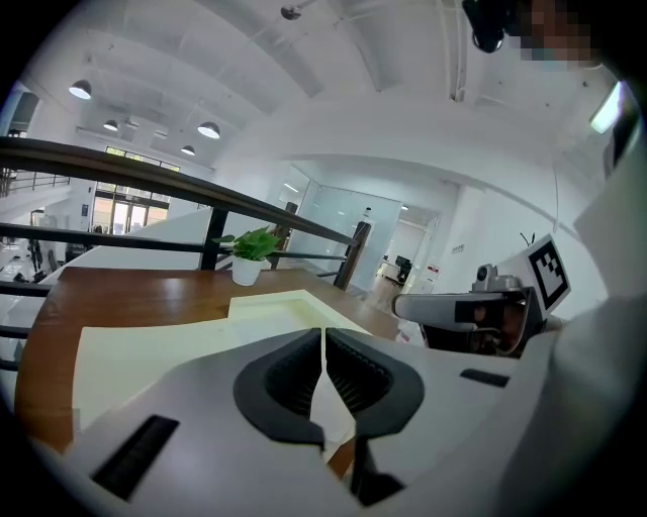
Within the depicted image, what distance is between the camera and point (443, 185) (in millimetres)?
2606

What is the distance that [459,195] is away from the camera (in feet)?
7.922

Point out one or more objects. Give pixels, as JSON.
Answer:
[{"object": "folder", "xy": [161, 338]}]

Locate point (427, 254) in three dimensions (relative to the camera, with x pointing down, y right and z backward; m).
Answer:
(-0.032, 2.189, -2.833)

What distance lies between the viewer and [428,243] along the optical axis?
9.689 feet

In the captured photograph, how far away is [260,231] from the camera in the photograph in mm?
451

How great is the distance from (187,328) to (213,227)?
1.267 feet

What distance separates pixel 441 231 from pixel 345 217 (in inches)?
92.29

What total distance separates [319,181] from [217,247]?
4.411m

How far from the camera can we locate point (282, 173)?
308.1 centimetres

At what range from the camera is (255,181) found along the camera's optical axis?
3.207 meters

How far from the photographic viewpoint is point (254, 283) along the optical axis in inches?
20.21

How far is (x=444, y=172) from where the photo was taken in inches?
53.95

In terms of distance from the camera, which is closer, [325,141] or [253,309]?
[253,309]

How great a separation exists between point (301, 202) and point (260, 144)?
1884 mm

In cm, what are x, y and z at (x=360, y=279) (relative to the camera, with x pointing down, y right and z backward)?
(56.4, 94.0, -369.2)

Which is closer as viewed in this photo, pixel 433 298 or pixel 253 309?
pixel 433 298

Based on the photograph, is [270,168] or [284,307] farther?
[270,168]
